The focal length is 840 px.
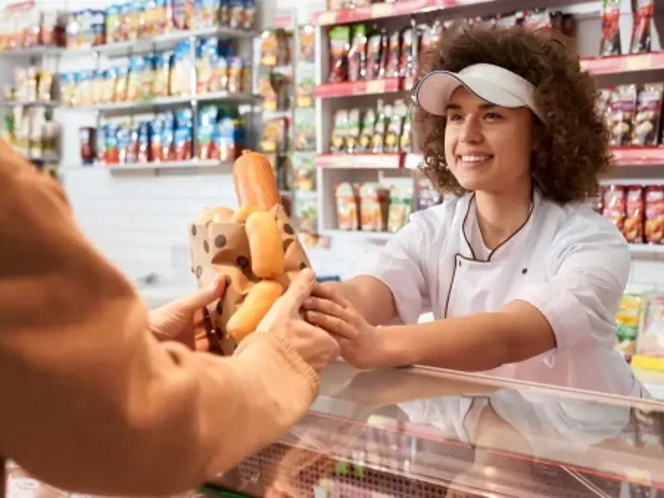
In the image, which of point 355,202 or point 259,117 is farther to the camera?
point 259,117

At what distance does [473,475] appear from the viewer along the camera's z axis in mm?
1127

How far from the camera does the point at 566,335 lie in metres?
1.81

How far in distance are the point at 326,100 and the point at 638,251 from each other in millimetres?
1691

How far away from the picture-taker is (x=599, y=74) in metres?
3.41

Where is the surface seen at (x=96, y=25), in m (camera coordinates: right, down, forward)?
(-1.54, -1.46, 5.51)

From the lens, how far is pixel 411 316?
7.19 feet

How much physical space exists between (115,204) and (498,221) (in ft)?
14.1

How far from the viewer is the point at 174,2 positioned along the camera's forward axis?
5000 mm

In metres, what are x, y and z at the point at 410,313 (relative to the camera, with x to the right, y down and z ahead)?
(0.21, 0.17, 2.19)

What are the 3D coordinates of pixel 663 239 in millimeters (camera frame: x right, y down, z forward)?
(1315, -38, 3290)

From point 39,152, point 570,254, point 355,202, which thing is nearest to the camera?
point 570,254

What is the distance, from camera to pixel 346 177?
4351mm

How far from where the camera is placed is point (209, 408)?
2.24 ft

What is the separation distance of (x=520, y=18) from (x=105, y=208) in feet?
11.5

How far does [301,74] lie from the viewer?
4548mm

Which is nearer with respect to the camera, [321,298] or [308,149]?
[321,298]

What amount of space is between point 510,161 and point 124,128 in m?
3.82

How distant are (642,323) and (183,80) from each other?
118 inches

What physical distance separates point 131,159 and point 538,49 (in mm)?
3691

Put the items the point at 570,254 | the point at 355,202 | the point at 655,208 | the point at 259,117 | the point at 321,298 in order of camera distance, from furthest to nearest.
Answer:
the point at 259,117 → the point at 355,202 → the point at 655,208 → the point at 570,254 → the point at 321,298

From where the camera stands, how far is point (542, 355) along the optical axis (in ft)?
6.30

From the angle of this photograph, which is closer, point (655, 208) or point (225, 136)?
point (655, 208)
